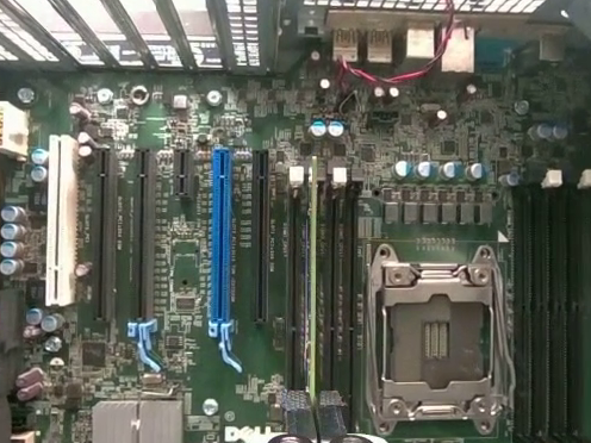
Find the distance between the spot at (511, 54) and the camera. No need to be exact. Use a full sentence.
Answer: The photo places the spot at (511, 54) at a depth of 262 mm.
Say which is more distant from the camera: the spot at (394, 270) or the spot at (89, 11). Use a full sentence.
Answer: Comparing how far the spot at (394, 270) and the spot at (89, 11) are from the camera, the farther is the spot at (394, 270).
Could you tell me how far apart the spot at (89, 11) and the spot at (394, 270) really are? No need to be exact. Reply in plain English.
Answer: Straight-line distance, the spot at (89, 11) to the spot at (394, 270): 187 mm.
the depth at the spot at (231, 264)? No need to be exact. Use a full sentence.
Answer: The spot at (231, 264) has a depth from the camera of 249 mm.
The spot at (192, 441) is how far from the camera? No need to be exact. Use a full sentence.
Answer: Measured from the camera, the spot at (192, 441) is 244 mm away.
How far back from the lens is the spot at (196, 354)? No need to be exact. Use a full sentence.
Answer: The camera sees the spot at (196, 354) at a depth of 247 mm.
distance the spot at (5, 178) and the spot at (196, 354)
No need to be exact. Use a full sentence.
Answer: The vector from the spot at (5, 178) to the spot at (196, 354) has a length of 137 mm.
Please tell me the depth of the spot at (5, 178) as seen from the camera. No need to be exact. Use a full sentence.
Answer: From the viewpoint of this photo, the spot at (5, 178) is 243 mm away.
